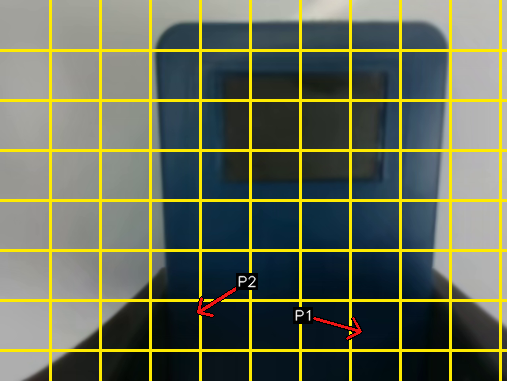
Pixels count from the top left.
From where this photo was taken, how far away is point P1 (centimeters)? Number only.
9
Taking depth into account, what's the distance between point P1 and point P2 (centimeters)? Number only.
4
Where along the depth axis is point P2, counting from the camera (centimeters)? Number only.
9
